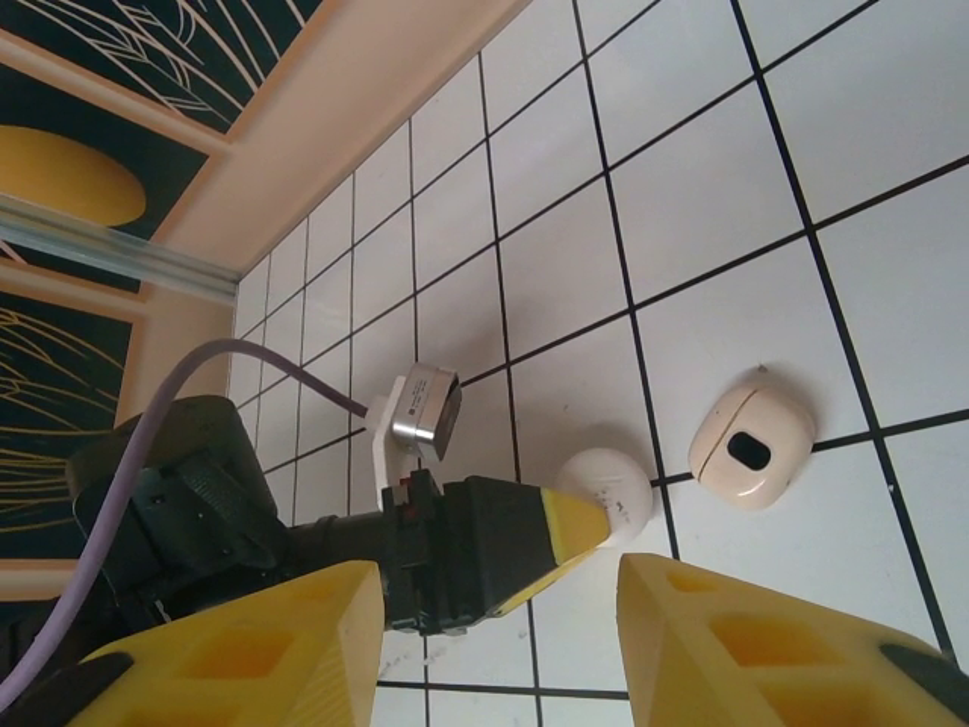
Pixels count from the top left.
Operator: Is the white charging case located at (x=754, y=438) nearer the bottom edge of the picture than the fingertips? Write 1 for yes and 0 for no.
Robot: 0
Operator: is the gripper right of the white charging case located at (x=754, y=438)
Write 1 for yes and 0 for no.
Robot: 0
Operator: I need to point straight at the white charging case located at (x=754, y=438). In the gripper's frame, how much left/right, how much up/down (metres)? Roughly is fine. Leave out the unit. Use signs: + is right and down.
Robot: [0.11, 0.07]
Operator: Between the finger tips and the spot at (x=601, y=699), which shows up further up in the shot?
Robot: the finger tips
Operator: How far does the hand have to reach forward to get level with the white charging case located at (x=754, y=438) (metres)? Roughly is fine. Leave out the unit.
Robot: 0.15
